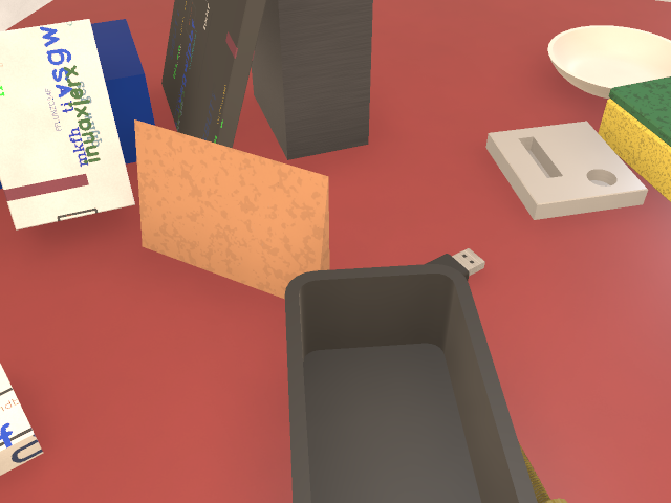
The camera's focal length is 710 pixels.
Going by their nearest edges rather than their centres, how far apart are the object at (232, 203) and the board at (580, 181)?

11.8 centimeters.

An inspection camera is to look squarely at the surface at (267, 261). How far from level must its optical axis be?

12 deg.

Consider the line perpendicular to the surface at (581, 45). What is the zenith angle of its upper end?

44 deg.

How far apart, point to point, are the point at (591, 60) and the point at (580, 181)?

15.8 centimeters.

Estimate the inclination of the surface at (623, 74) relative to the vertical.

90 deg.

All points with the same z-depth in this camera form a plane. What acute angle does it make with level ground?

48 deg.

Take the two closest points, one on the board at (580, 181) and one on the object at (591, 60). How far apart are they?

3.0 centimeters.

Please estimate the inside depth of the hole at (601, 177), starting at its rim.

0.8 centimeters.

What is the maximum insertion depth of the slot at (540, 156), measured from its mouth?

0.9 centimeters.

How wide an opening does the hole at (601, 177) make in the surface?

1.6 centimeters.

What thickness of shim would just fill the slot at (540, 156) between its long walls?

0.9 centimeters.

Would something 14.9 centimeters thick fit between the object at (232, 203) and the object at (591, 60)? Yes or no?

Yes.

